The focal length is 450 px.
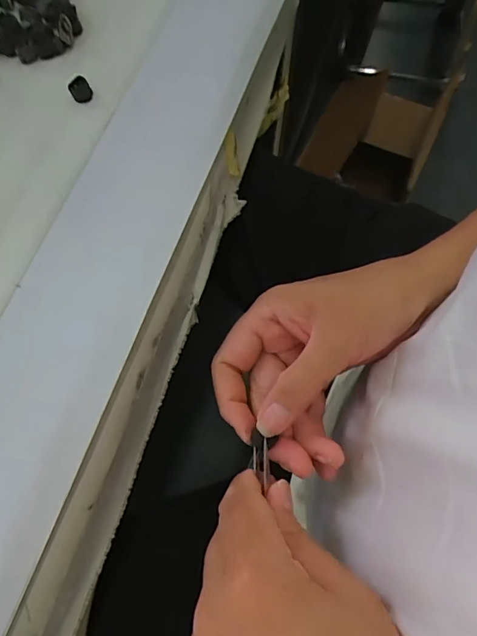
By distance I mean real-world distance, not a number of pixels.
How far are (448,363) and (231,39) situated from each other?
1.451ft

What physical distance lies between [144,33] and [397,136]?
2.612ft

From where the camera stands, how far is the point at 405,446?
0.22 meters

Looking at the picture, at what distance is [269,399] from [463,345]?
0.10 meters

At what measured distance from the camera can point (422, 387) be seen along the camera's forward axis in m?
0.23

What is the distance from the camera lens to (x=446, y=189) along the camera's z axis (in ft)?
4.68

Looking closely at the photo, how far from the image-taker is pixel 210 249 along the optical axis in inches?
13.43

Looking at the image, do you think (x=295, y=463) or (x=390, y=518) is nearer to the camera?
(x=390, y=518)

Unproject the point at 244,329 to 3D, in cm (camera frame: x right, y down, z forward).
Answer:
(0.4, 0.7, 27.2)

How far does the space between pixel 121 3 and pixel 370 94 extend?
0.96m

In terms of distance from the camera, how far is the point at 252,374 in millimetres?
279

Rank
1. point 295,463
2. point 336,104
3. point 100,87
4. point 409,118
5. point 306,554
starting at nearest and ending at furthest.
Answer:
point 306,554 → point 295,463 → point 100,87 → point 409,118 → point 336,104

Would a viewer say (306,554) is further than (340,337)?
No

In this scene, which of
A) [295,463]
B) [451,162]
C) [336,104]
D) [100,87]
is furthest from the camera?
[451,162]

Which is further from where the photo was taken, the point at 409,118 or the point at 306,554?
the point at 409,118

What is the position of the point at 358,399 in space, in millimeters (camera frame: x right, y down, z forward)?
(80, 54, 295)

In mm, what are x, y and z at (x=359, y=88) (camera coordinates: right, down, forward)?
(324, -615, 1195)

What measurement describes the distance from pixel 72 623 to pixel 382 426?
21.3cm

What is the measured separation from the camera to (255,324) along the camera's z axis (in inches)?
10.68

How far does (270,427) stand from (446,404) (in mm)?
92

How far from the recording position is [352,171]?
1.06 meters

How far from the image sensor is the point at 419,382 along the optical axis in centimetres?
23.2

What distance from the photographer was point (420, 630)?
172 millimetres
